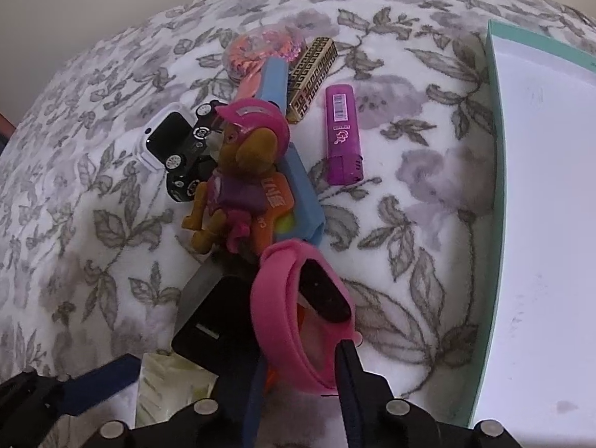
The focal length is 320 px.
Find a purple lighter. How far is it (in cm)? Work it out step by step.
Position in the image: (343, 135)
Edge pixels: (325, 136), (359, 133)
Span in the image = sqrt((359 - 325)**2 + (136 - 133)**2) = 34 px
True span ~ 2.0 cm
Distance from the camera = focal length * true span / span in the image = 320 * 2.0 / 34 = 18.8 cm
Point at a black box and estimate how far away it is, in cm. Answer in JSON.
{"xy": [218, 327], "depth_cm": 11.7}
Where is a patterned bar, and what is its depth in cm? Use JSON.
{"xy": [313, 76], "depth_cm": 19.4}
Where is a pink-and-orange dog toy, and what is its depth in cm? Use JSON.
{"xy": [241, 176], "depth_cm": 14.8}
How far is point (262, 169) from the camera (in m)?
0.14
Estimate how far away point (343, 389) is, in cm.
9.8
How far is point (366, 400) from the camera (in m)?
0.09
